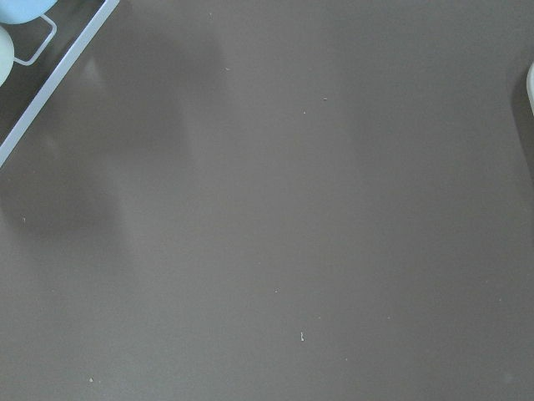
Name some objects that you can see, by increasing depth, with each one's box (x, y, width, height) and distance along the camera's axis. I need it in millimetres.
white plastic object: [0, 27, 14, 59]; 263 mm
white plastic object: [526, 63, 8, 50]; 330 mm
gray metal tray: [0, 0, 119, 167]; 338 mm

